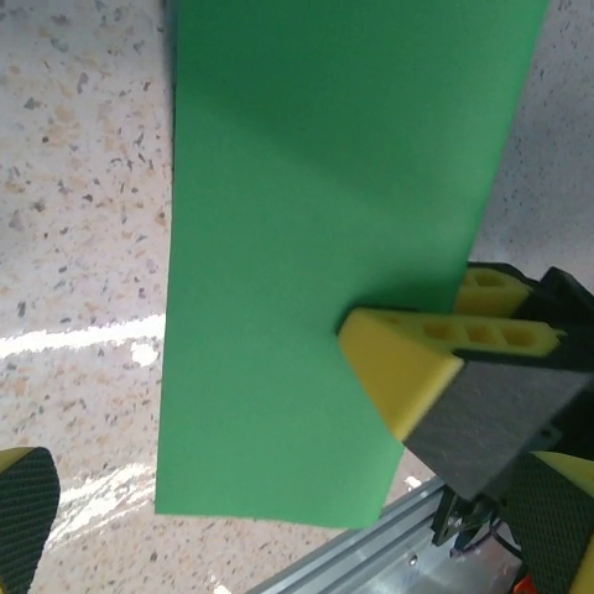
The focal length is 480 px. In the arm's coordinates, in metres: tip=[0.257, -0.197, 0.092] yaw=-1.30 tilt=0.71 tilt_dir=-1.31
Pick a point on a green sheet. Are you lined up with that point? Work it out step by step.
Green sheet: pixel (342, 126)
Spot straight below the gripper: (109, 313)
Error right in the picture ≈ 0.063 m
Error up in the picture ≈ 0.053 m
Picture right, in the arm's axes = (cos(yaw), sin(yaw)) = (cos(-1.30), sin(-1.30)) = (0.267, -0.964)
Picture up, in the arm's axes = (-sin(yaw), cos(yaw)) = (0.964, 0.267)
Move = error right × picture right + error up × picture up = 0.063 × (0.267, -0.964) + 0.053 × (0.964, 0.267) = (0.068, -0.047) m
Target = tip + move = (0.257, -0.197) + (0.068, -0.047) = (0.325, -0.244) m
Distance to move = √(0.068² + (-0.047)²) = 0.083 m
Lined up (within 0.02 m)? 0.083 ≥ 0.02, so no
